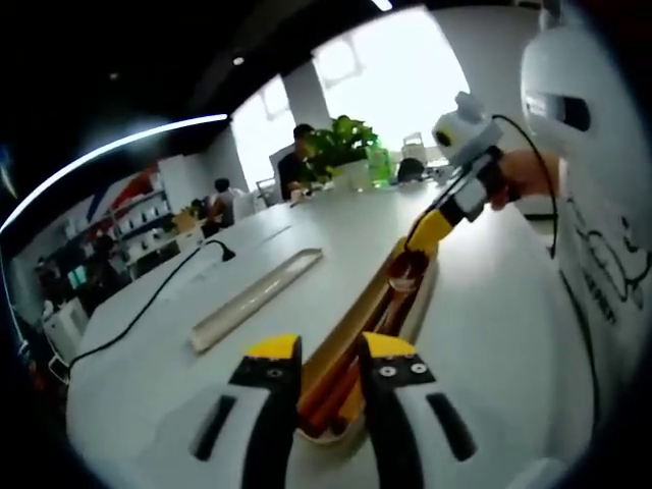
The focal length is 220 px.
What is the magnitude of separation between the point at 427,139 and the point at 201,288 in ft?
8.155

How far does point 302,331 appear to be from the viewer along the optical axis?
0.184 meters

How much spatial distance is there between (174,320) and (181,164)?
5.509 meters

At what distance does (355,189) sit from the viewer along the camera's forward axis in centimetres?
91.0

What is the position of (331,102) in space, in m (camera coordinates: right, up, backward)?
(-0.014, 1.896, -2.435)

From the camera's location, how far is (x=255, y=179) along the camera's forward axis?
394.8cm

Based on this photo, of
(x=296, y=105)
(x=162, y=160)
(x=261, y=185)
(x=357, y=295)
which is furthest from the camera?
(x=162, y=160)

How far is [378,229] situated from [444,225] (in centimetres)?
20.7

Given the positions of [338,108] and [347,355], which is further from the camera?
[338,108]

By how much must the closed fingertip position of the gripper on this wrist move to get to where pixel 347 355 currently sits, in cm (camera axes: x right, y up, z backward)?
(1.3, -2.9, -1.2)

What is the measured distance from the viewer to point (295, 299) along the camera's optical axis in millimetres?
241

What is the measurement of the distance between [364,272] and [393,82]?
2592 mm

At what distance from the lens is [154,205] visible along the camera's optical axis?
11.345 feet

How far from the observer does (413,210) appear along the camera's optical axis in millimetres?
439

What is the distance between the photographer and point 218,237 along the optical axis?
2.757ft

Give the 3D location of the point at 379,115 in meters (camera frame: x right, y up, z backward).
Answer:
(0.566, 1.533, -2.203)

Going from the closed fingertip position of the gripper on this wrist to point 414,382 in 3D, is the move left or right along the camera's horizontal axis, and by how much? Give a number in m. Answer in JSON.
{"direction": "right", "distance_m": 0.034}

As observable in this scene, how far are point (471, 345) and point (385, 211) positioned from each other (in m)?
0.407

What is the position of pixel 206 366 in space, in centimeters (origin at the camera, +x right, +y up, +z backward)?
(-12.4, -12.1, -15.5)

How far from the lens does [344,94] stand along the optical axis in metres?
2.279

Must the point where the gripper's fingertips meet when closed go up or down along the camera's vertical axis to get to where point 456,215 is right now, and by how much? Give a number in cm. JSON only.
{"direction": "up", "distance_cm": 7.6}

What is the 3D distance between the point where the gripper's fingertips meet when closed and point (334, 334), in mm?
27

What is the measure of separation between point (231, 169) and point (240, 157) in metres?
0.487

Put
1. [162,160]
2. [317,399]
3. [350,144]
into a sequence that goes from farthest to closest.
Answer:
1. [162,160]
2. [350,144]
3. [317,399]

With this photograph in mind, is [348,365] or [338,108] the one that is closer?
[348,365]

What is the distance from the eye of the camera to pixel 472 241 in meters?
0.240

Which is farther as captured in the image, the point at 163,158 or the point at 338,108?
the point at 163,158
